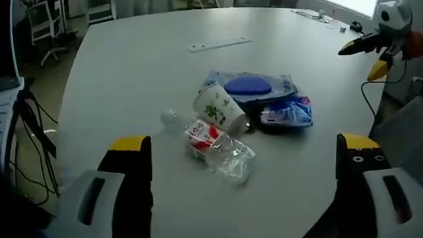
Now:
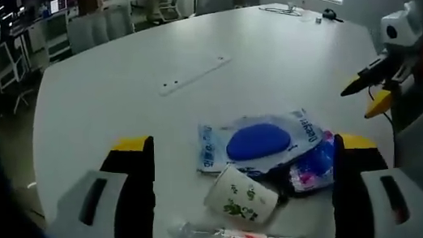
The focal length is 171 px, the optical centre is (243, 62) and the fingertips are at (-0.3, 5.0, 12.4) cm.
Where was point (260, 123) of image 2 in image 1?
[253, 76]
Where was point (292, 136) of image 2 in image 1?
[272, 87]
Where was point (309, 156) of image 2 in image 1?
[282, 103]
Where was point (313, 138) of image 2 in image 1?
[287, 90]
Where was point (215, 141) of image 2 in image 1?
[218, 80]
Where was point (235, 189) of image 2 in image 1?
[217, 95]
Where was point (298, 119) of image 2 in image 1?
[282, 78]
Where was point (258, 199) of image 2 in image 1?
[230, 107]
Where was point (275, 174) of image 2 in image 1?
[251, 107]
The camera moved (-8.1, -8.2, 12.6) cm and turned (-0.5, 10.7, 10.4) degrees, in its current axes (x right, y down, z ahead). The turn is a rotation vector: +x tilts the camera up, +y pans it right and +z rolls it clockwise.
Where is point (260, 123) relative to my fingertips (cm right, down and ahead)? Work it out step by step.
Same point in image 1: (253, 76)
Lens distortion: small
With the camera's turn undone = (253, 76) rotated by (0.5, -10.7, -10.4) degrees = (223, 75)
Shift in y = 75 - 123 = -48 px
Pixels from centre = 75 - 62 = 13 px
Depth = (focal length * move down - pixels from centre * move ahead) / shift = (171 * (-8.2) - 13 * 12.6) / (-48) = (-1402.2 - 163.8) / (-48) = -1566 / (-48) = 32.6 cm
Right of the camera: about 3.4 cm
Down from the camera: about 12.0 cm
From the fingertips = (right, down, depth) - fingertips = (3.4, 12.0, 32.6) - (-0.3, 5.0, 12.4) = (3.7, 7.0, 20.2) cm
Between the fingers? no
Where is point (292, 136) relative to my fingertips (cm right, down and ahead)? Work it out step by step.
Same point in image 1: (272, 87)
Lens distortion: too large to triangulate
Estimated depth: about 27.5 cm
Right of the camera: about 8.6 cm
Down from the camera: about 13.1 cm
From the fingertips = (right, down, depth) - fingertips = (8.6, 13.1, 27.5) - (-0.3, 5.0, 12.4) = (8.9, 8.1, 15.1) cm
Between the fingers? no
